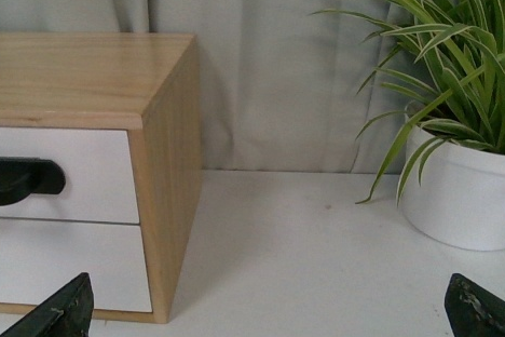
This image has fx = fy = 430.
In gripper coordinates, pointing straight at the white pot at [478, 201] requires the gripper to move down.
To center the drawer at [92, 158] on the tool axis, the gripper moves 10.3 centimeters to the left and 6.4 centimeters down.
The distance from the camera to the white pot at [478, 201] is 44.3 centimeters.
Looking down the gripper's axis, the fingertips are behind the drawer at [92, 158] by 19.7 centimeters.
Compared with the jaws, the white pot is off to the right.
